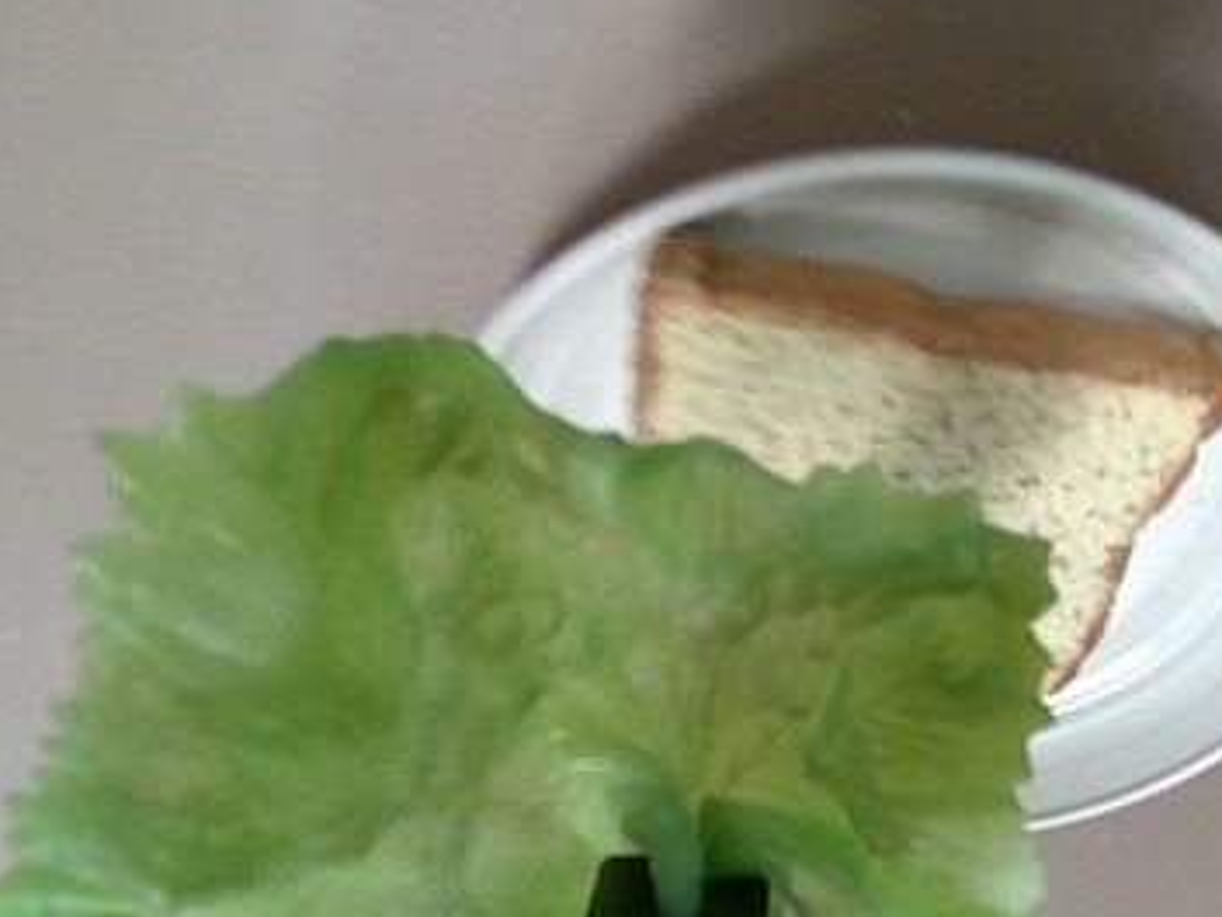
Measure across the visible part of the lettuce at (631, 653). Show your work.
Actual size ≈ 11.9 cm
Edges: (38, 775), (1041, 569)
Size in the image = √((1041 - 38)² + (775 - 569)²) = 1024 px
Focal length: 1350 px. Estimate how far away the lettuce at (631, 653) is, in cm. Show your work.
Depth = focal length × actual size / size in the image = 1350 × 11.9 / 1024 = 15.7 cm
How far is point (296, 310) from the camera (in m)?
0.281
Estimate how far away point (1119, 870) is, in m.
0.398
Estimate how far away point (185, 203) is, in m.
0.265
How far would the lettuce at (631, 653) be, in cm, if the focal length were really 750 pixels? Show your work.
Depth = focal length × actual size / size in the image = 750 × 11.9 / 1024 = 8.7 cm
